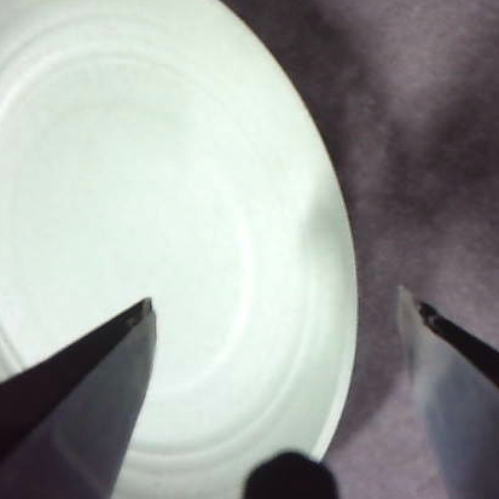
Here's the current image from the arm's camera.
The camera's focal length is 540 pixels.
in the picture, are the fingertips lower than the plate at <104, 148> yes
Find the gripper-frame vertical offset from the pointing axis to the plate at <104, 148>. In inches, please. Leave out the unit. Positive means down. -0.8
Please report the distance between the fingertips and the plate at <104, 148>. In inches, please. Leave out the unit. 4.1
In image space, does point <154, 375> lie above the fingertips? no
